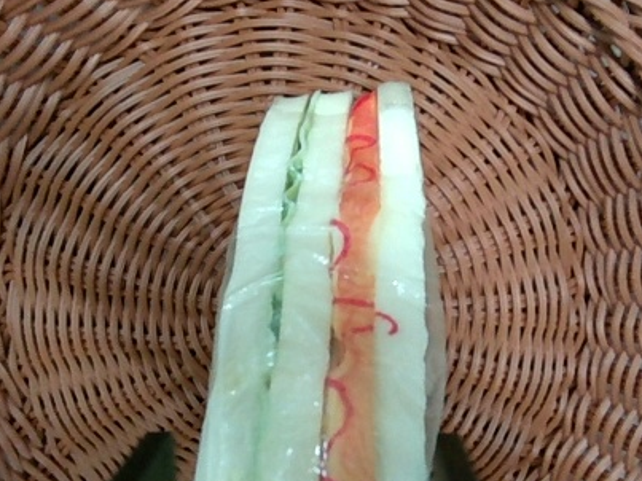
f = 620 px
how far left right up down to get on the sandwich located at (317, 379)
(Unit: centimetres)
=> right: 0.4 centimeters; up: 3.0 centimeters
